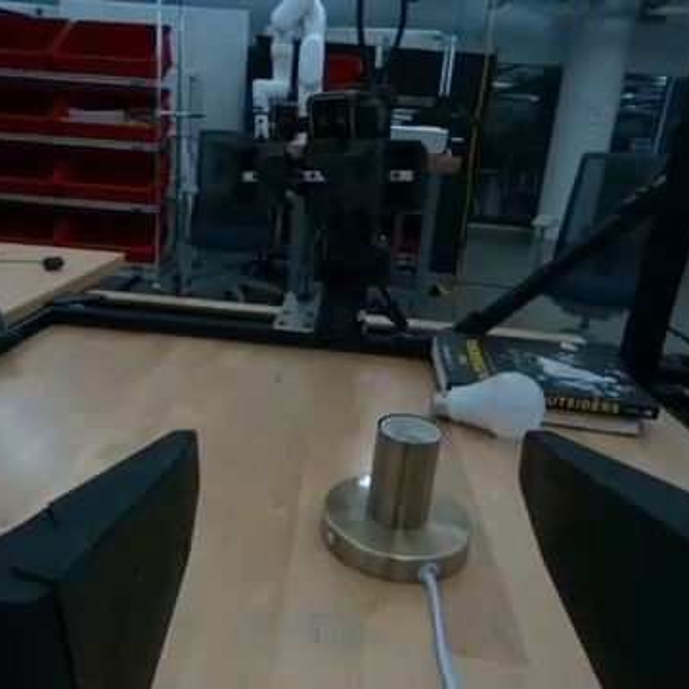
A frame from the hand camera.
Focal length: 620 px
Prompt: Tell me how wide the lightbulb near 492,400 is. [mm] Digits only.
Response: 51

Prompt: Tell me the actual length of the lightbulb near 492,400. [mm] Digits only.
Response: 101

